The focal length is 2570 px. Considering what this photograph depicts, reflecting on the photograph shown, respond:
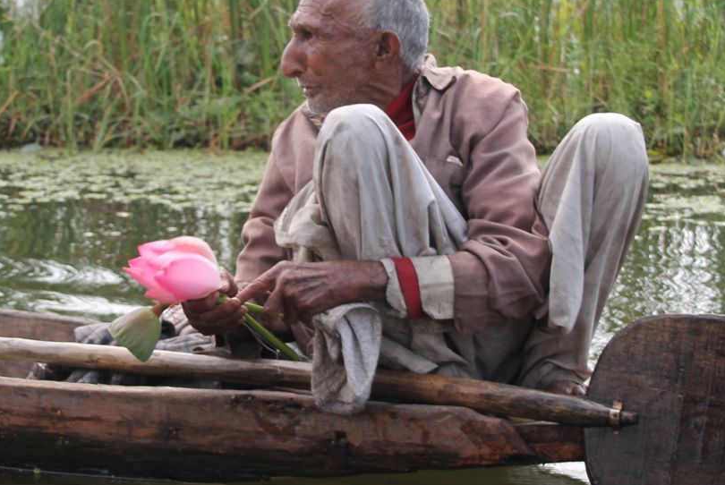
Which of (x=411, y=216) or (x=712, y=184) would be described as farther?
(x=712, y=184)

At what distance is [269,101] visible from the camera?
12711mm

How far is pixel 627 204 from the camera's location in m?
4.88

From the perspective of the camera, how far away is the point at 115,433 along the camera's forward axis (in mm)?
5244

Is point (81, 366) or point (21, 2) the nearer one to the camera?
point (81, 366)

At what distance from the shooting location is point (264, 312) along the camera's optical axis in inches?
196

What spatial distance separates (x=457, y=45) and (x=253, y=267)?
669 cm

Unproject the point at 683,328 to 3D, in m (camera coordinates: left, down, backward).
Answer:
(-0.57, 0.15, -4.54)

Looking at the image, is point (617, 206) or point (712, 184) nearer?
point (617, 206)

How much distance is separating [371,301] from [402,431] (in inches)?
10.2

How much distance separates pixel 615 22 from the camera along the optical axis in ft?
40.2

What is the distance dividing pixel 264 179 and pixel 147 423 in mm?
789

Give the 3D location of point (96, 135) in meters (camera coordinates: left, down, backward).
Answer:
(1.39, -0.56, -13.39)

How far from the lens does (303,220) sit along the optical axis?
16.3 ft

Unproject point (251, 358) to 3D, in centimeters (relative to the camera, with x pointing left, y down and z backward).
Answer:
(23, 24, -537)

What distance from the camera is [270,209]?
18.7 feet

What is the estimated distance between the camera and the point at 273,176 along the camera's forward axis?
18.6 feet

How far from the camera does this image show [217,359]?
5261 millimetres

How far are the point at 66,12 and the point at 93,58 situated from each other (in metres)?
0.36

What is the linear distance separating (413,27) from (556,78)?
6.96 meters

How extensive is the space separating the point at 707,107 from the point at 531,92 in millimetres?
841
